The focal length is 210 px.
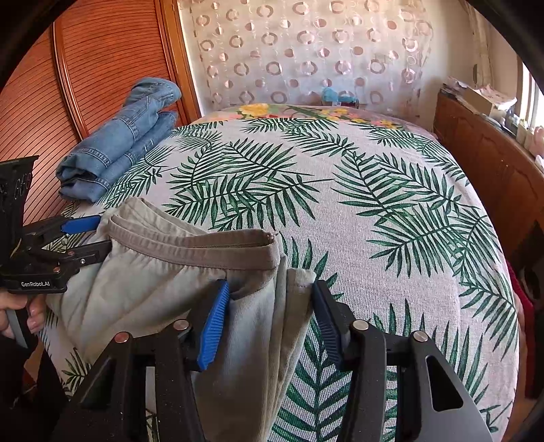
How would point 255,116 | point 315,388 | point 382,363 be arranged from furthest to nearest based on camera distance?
point 255,116
point 315,388
point 382,363

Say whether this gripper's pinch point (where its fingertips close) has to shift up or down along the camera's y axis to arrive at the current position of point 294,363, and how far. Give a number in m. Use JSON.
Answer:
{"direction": "down", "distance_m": 0.035}

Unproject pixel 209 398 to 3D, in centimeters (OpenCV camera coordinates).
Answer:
(-3.3, 9.0, 8.5)

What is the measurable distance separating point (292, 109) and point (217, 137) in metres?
1.049

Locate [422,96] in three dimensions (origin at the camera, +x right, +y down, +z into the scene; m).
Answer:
(1.345, -1.201, 1.231)

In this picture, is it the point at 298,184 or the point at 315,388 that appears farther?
the point at 298,184

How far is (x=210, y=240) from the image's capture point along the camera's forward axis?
0.455 ft

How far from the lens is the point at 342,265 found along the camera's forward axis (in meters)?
0.144

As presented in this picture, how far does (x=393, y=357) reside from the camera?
6.2 centimetres

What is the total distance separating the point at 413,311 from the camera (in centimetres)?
11.1

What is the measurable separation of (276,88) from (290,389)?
213.8 centimetres

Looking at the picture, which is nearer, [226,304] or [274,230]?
[226,304]

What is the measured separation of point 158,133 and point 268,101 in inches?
71.74

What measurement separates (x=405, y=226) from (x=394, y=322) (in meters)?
0.089

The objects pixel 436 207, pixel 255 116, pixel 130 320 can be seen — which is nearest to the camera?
pixel 130 320

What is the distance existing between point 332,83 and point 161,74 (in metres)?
1.404

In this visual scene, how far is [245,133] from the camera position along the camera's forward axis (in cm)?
31.8

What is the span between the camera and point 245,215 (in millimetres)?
188

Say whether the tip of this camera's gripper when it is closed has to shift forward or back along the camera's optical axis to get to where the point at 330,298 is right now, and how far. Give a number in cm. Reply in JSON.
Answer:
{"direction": "back", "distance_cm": 3.2}

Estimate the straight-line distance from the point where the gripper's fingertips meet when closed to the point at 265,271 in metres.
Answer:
0.014

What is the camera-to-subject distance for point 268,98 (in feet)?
5.820

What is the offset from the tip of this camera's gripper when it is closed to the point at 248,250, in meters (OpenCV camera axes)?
(-0.014, -0.025, -0.001)

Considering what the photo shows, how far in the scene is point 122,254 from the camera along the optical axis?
0.150 m

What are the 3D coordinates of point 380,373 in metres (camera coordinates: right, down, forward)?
(0.034, 0.044, 0.049)

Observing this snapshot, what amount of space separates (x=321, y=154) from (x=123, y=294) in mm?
253

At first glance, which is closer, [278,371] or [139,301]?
[278,371]

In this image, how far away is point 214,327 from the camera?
84 millimetres
